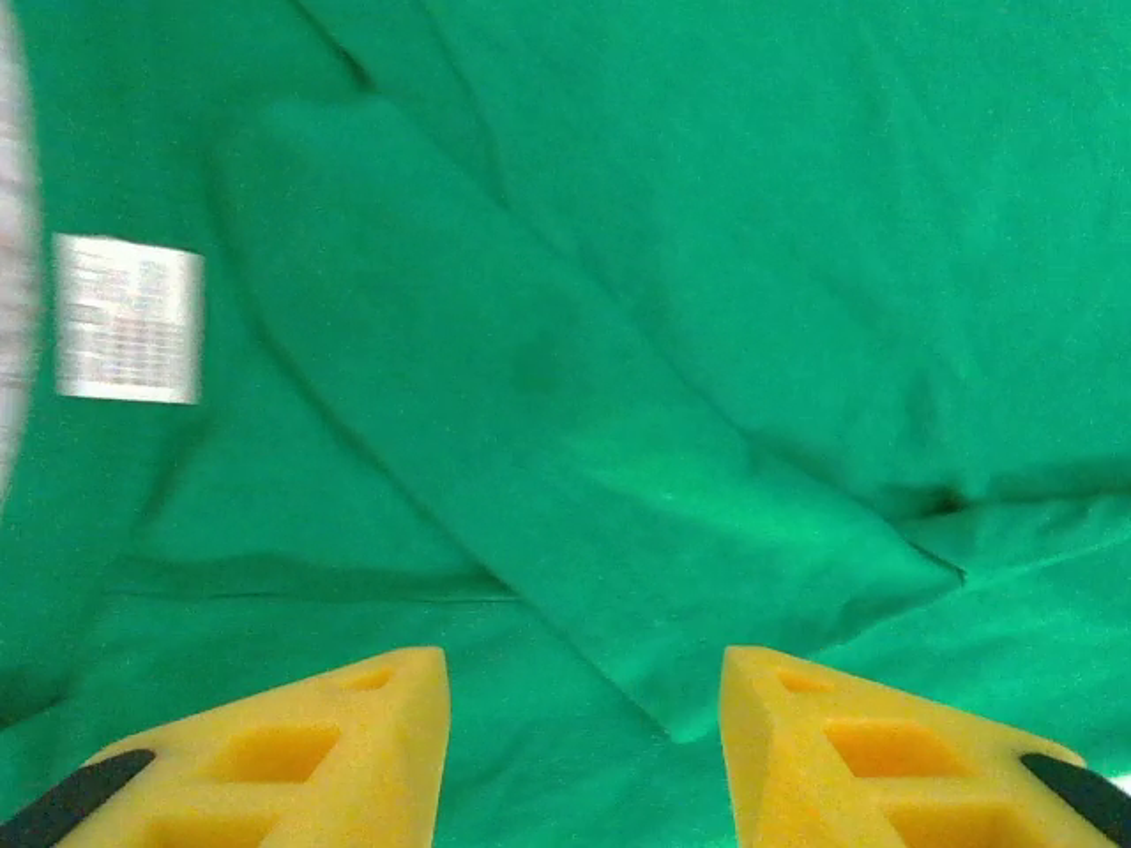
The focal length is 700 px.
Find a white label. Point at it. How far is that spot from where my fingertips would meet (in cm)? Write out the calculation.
Where the fingertips would meet: at (583, 685), depth ≈ 9.3 cm
White label: at (128, 295), depth ≈ 13.6 cm
Forward = object depth − fingertip depth = 13.6 − 9.3 = 4.3 cm
Right of the fingertips ≈ -9.0 cm
Down from the fingertips ≈ -6.1 cm
Distance = √(forward² + right² + down²) = √(4.3² + (-9.0)² + (-6.1)²) = 11.7 cm
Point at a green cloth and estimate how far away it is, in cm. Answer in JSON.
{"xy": [649, 336], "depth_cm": 17.4}
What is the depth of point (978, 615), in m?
0.21
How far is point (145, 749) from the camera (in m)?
0.06
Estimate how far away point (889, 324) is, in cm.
19.8
